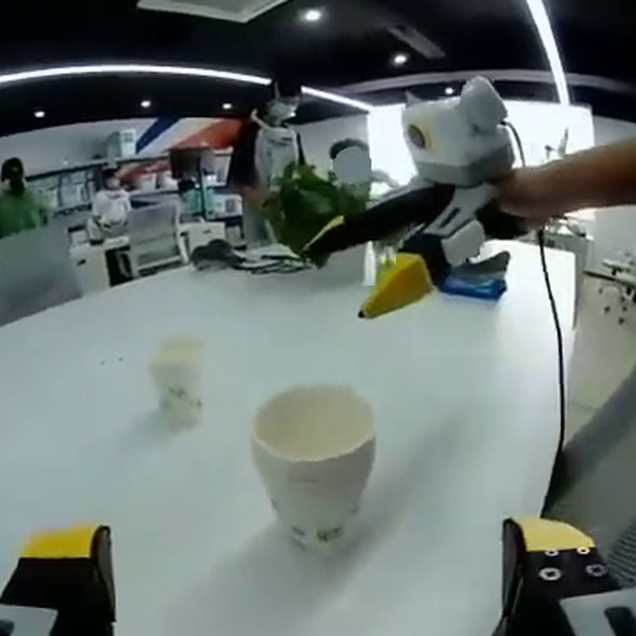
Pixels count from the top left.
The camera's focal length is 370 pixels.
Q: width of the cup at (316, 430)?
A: 6.2 cm wide.
